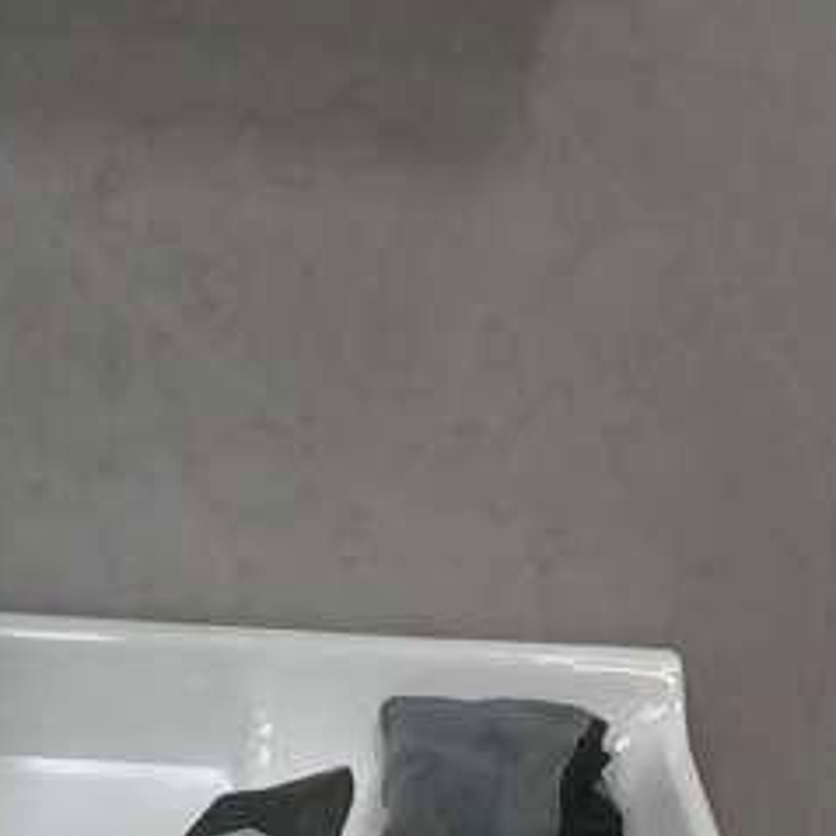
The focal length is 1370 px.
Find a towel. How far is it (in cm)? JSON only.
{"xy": [484, 767], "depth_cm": 60.1}
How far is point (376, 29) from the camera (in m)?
0.65
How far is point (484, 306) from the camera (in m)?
0.69
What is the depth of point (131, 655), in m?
0.68
